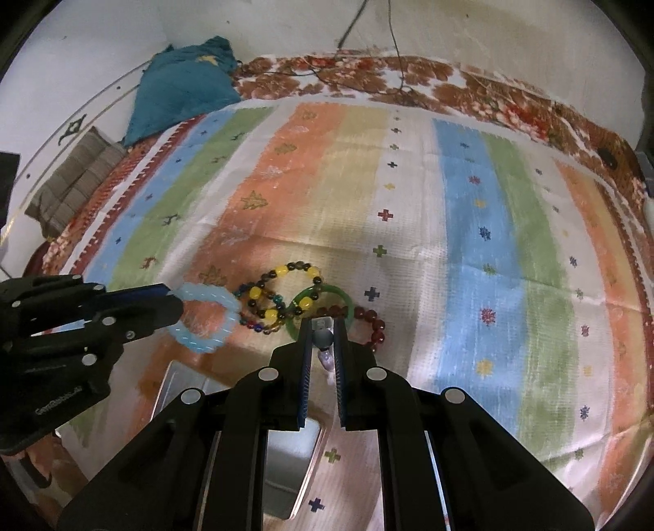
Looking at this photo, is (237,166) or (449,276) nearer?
(449,276)

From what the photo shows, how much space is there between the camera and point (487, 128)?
445mm

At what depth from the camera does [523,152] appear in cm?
39.7

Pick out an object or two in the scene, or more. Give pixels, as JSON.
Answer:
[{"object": "ring", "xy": [207, 323]}]

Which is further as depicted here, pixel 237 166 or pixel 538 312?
pixel 237 166

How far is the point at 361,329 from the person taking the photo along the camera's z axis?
0.815ft

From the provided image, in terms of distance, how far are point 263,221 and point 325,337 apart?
254mm

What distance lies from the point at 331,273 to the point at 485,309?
7.24 inches

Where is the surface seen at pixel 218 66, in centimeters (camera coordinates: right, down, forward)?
(-37.1, -69.1, 60.1)

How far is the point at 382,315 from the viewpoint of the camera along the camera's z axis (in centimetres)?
25.2

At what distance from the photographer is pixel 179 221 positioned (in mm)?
351

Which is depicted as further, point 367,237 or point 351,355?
point 367,237

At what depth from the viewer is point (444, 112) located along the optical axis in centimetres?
47.8

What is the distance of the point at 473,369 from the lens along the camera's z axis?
211 millimetres

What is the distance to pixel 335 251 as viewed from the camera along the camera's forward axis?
0.30 metres

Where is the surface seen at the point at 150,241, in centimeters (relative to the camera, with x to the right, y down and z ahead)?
(-29.1, -4.3, 34.1)

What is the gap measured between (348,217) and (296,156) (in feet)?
0.56

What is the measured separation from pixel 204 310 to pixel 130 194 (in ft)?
1.35
